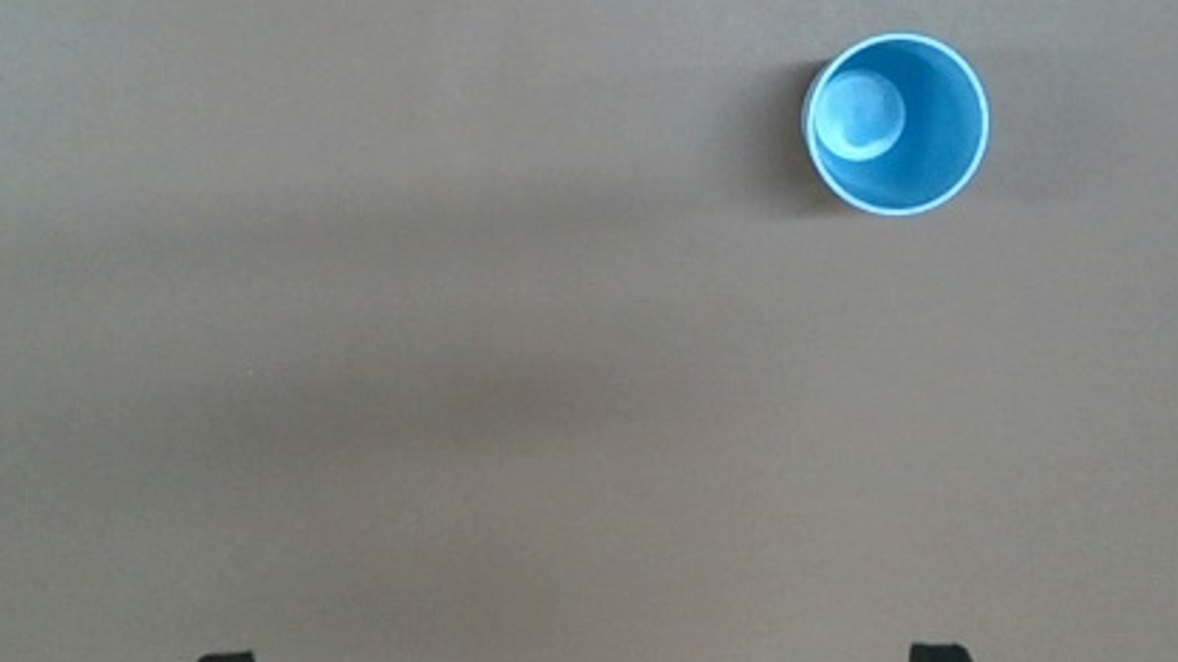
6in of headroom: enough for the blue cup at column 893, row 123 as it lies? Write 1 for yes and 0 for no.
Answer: 1
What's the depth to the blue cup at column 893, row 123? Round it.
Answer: 22in.
